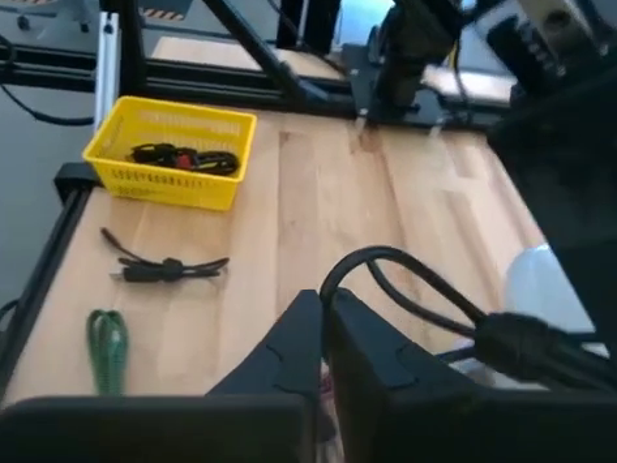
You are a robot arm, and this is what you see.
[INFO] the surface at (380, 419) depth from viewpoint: 6.7 cm.
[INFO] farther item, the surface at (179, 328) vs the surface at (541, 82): The surface at (179, 328).
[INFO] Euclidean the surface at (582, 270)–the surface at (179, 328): 30.0 cm.
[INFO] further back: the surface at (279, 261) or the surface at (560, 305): The surface at (279, 261).
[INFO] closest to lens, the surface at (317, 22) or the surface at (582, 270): The surface at (582, 270).
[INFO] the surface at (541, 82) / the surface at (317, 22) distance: 104.3 cm.
